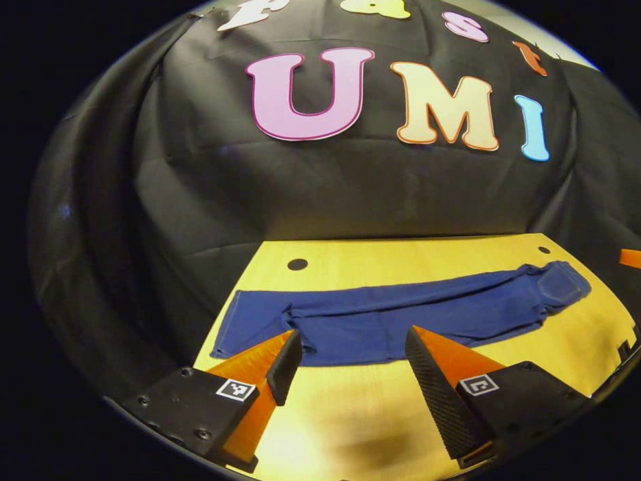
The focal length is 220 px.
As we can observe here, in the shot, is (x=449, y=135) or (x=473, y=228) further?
(x=473, y=228)

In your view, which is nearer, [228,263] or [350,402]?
[350,402]

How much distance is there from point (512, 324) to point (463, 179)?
0.455m

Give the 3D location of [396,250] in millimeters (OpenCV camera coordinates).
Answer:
(200, 31, 556)

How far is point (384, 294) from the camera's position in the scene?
0.405 metres

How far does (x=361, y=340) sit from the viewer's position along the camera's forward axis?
313 mm

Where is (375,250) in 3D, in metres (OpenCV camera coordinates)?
(0.145, 0.029, 0.570)

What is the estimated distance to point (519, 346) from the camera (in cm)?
21.8

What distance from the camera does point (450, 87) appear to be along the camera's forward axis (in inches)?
14.84

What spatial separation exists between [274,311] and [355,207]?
14.72 inches

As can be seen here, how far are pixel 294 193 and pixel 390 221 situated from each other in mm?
284

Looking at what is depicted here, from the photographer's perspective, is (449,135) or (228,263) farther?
(228,263)

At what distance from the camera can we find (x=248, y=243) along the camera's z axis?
68.2 cm

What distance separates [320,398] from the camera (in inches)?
9.03

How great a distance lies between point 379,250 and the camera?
0.568m

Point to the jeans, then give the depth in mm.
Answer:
(391,317), 353 mm

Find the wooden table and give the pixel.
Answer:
(350,431)

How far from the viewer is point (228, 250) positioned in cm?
68.7

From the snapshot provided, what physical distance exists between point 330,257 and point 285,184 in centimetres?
25.3
